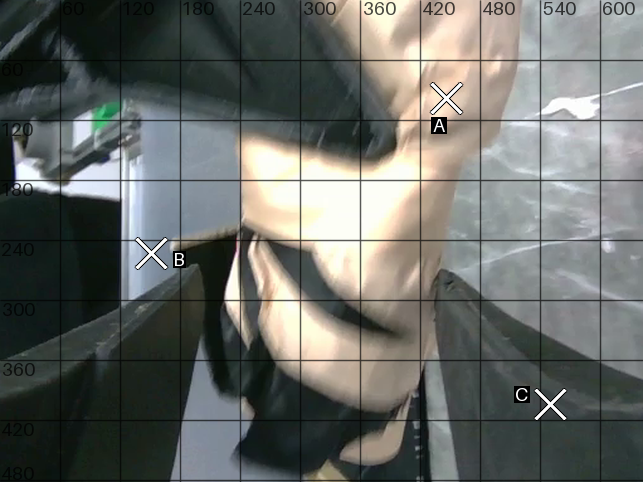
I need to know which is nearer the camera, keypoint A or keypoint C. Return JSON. {"result": "keypoint C"}
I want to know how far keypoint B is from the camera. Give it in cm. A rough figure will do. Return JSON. {"result_cm": 77}
